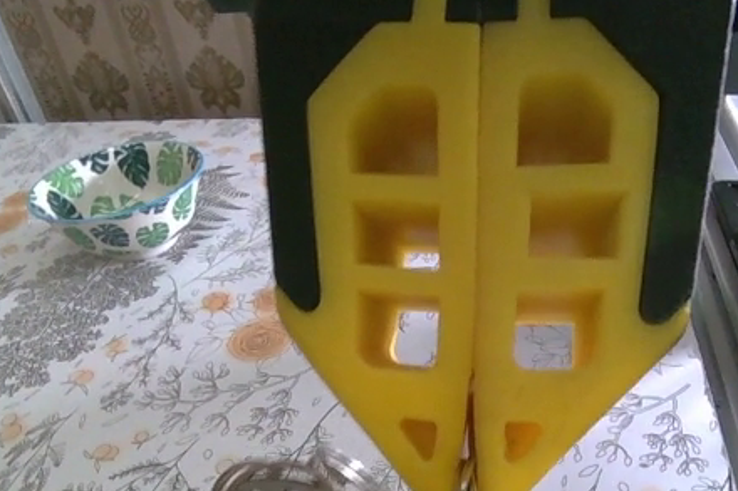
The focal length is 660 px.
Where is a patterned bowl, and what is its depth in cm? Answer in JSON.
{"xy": [140, 180], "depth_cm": 51.5}
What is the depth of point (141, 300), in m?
0.44
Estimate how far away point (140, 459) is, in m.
0.33
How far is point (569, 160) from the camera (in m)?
0.08
